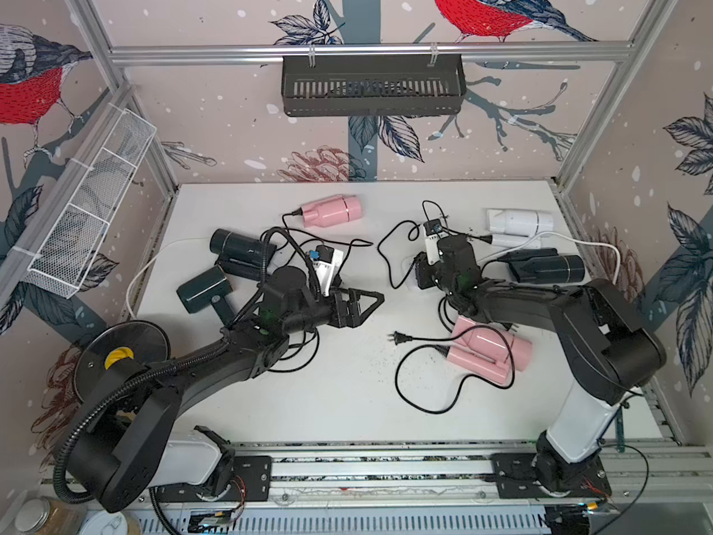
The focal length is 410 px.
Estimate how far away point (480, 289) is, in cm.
72.8
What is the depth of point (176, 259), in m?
1.061
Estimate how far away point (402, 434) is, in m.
0.802
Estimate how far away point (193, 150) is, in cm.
118.5
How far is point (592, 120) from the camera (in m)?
1.082
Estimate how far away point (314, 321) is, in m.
0.722
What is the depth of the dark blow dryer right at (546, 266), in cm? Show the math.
Physical size ~ 17.0 cm
Edge pixels: (508, 266), (583, 266)
Apparent size = 583 - 508 = 75 px
Depth = focal length * physical size / apparent size = 410 * 17.0 / 75 = 92.9 cm
